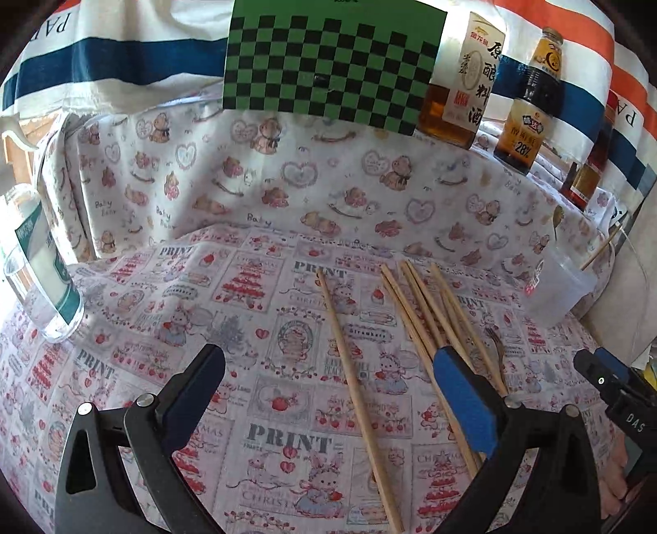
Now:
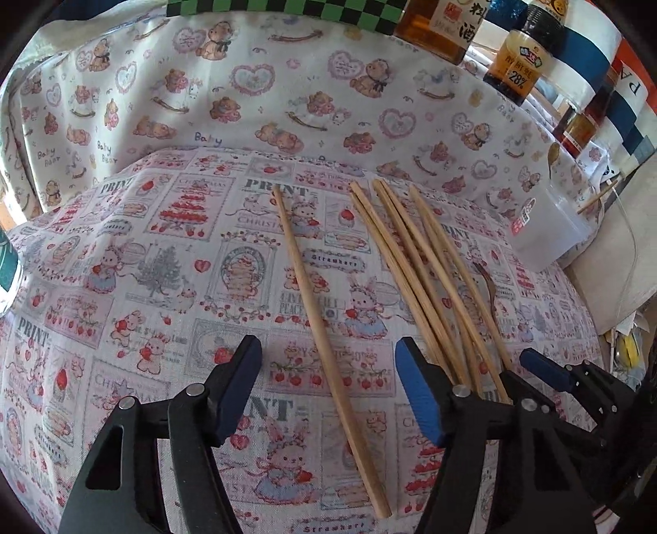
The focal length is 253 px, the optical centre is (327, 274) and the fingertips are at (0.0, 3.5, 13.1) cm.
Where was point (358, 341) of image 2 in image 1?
[384, 395]
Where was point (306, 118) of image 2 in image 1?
[344, 208]
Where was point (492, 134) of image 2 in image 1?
[502, 209]
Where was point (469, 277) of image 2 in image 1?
[480, 342]
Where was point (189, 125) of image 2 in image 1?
[243, 207]
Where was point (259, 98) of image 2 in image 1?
[305, 191]
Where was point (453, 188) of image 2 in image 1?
[470, 260]
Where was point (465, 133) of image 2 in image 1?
[478, 211]
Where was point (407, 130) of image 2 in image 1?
[428, 215]
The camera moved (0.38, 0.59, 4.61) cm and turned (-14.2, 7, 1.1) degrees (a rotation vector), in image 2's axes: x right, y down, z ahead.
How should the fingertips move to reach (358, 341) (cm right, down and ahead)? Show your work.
Match in image 1: (384, 395)
Lens distortion: too large to triangulate
Depth ~ 14.5 cm
Right of the camera = (x - centre x) * depth / focal length = (358 - 327) * 14.5 / 253 = 1.8 cm
Down from the camera = (y - centre y) * depth / focal length = (341 - 274) * 14.5 / 253 = 3.8 cm
From the fingertips = (right, down, depth) - fingertips = (1.8, 3.8, 14.5) - (0.0, 3.5, 13.1) = (1.8, 0.3, 1.4) cm
Would closing now pinch that exact spot? maybe
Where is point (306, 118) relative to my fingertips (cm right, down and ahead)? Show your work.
Match in image 1: (344, 208)
Lens distortion: too large to triangulate
Depth ~ 19.4 cm
Right of the camera ~ -1.8 cm
Down from the camera ~ -14.0 cm
From the fingertips = (right, down, depth) - fingertips = (-1.8, -14.0, 19.4) - (0.0, 3.5, 13.1) = (-1.8, -17.5, 6.3) cm
Would closing now pinch that exact spot? no
